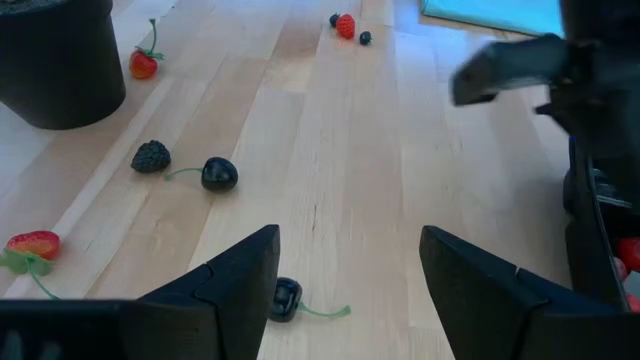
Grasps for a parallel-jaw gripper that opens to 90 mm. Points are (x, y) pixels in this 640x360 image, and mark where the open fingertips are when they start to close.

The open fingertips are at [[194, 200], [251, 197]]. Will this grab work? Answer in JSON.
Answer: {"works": false, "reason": "slips"}

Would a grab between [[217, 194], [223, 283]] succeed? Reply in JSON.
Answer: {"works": false, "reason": "finger_hits_object"}

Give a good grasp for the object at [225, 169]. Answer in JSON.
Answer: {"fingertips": [[190, 178], [252, 184]]}

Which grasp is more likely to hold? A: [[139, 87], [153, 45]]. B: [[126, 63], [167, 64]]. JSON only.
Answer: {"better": "B", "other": "slips"}

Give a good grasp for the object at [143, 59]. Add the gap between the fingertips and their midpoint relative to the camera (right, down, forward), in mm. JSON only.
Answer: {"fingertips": [[105, 70], [185, 60]], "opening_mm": 71, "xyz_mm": [-171, -114, 312]}

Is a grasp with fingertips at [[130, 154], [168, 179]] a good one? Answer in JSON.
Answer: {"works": true}

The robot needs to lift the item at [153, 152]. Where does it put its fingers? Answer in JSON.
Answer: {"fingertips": [[134, 183], [169, 145]]}

